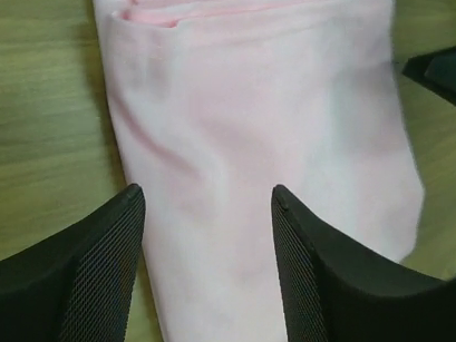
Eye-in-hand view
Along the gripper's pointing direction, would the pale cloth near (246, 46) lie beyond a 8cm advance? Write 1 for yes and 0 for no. 1
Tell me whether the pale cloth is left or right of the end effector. right
